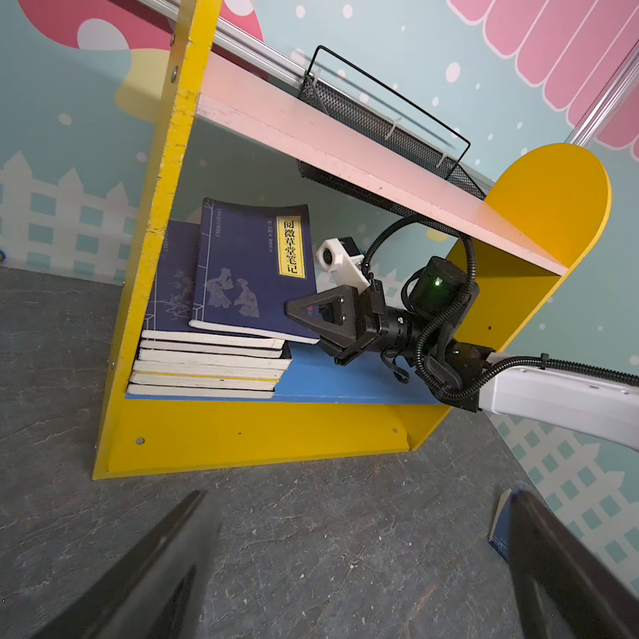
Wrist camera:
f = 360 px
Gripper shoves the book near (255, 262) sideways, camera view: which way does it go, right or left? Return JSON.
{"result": "left"}
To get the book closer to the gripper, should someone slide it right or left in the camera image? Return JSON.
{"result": "right"}
